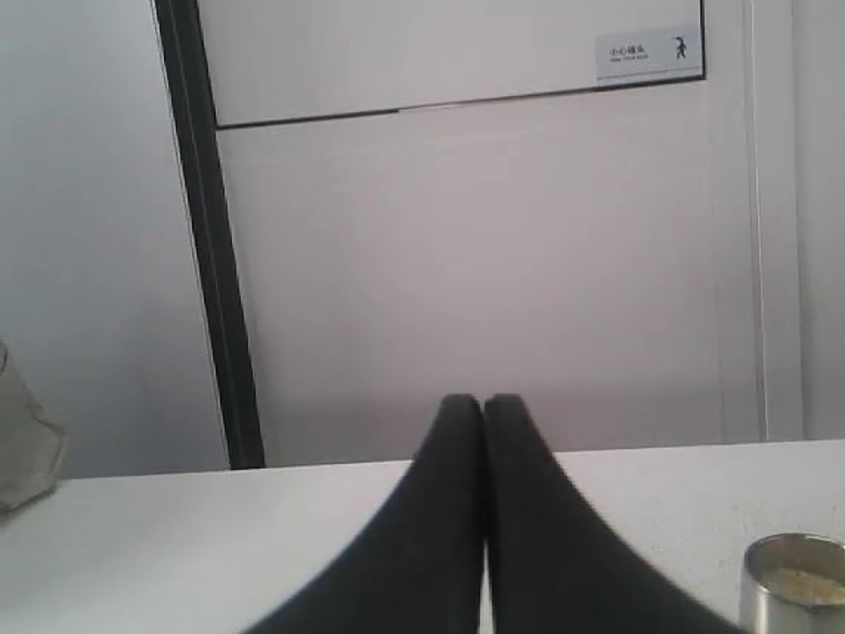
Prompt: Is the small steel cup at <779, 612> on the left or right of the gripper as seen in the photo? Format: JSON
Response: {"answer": "right"}

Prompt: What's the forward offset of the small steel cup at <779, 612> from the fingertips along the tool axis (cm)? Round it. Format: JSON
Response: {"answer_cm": 18}

